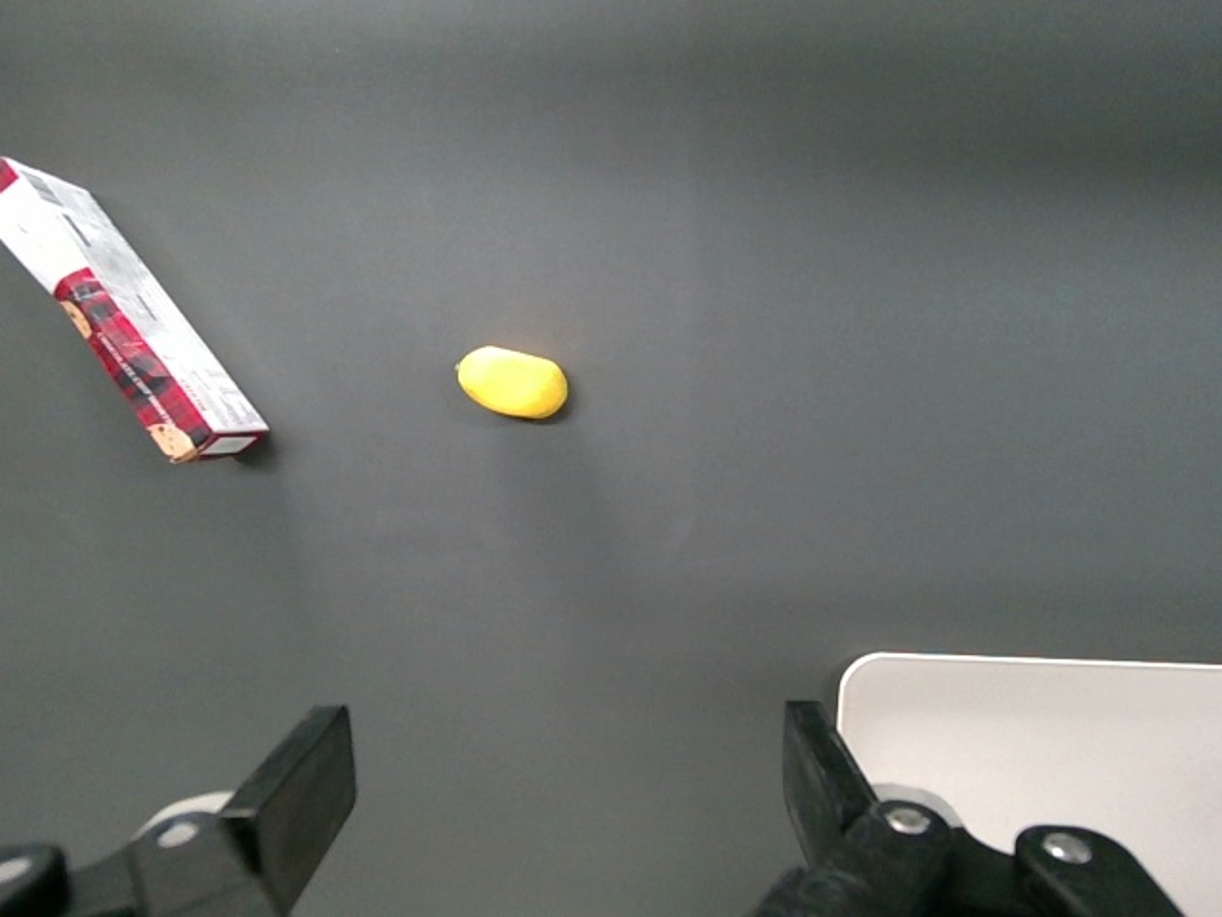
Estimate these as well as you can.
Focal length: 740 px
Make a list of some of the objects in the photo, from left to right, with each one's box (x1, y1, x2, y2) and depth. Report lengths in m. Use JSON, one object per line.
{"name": "red and white box", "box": [0, 159, 267, 462], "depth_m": 0.517}
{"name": "yellow lemon", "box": [456, 346, 569, 420], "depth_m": 0.546}
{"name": "white tray", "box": [838, 653, 1222, 915], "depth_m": 0.602}

